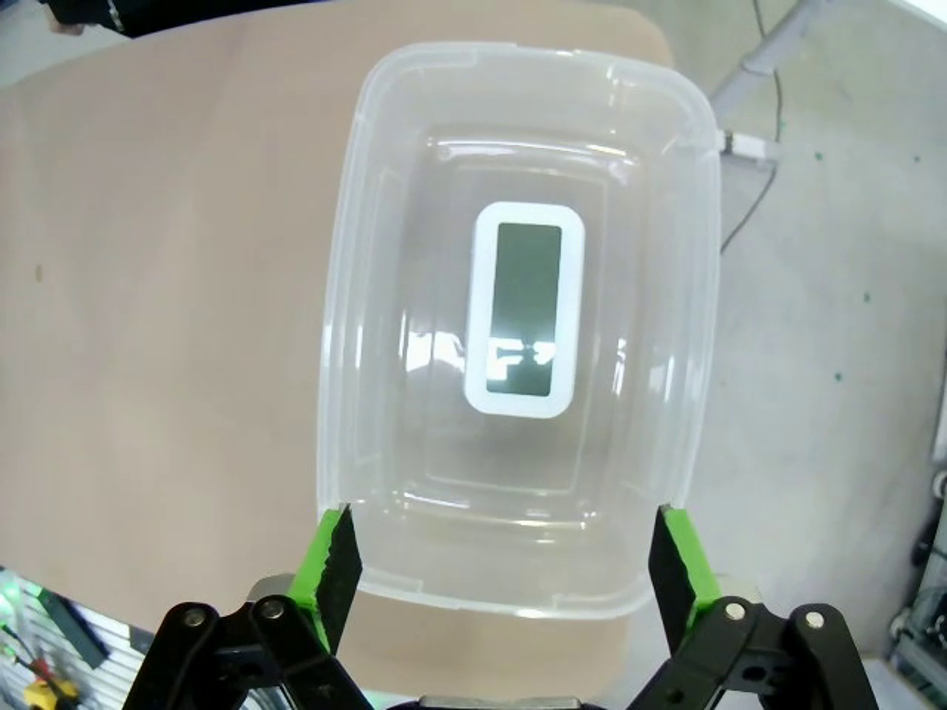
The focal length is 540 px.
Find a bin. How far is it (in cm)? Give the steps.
Location: (673, 296)
Opposite edges: (324, 309), (711, 351)
Size in pixels = √((711 - 324)² + (351 - 309)²) = 389 px
True size ≈ 21.6 cm
Distance from the camera = focal length · true size / size in pixels = 540 · 21.6 / 389 = 30.0 cm
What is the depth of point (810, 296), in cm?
122.6
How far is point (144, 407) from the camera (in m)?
0.41
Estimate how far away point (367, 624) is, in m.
0.41
